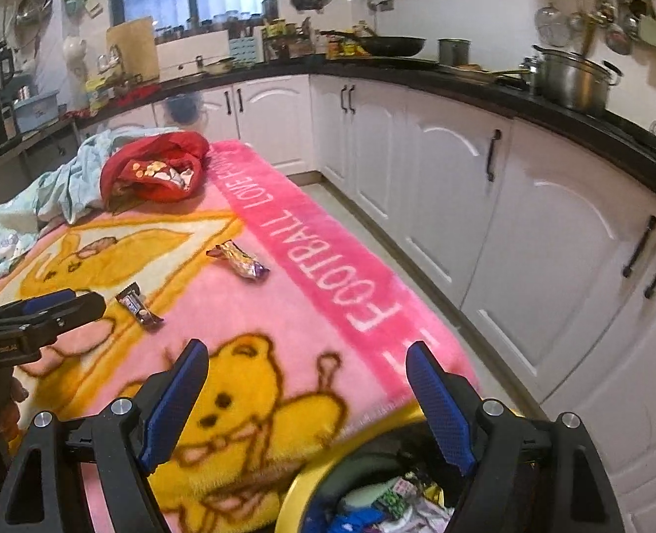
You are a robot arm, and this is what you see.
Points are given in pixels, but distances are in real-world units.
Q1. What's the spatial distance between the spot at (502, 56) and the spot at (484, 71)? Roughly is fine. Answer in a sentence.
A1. I'd say 456 mm.

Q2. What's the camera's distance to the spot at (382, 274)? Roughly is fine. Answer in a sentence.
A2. It's roughly 331 mm from the lens.

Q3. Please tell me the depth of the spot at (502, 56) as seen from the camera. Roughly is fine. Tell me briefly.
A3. Around 849 mm.

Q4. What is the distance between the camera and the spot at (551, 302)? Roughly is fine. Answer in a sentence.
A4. Its depth is about 540 mm.

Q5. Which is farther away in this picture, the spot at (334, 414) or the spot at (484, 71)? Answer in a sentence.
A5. The spot at (484, 71) is the farther one.

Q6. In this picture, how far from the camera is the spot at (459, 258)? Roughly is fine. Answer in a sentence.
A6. That's 834 mm.

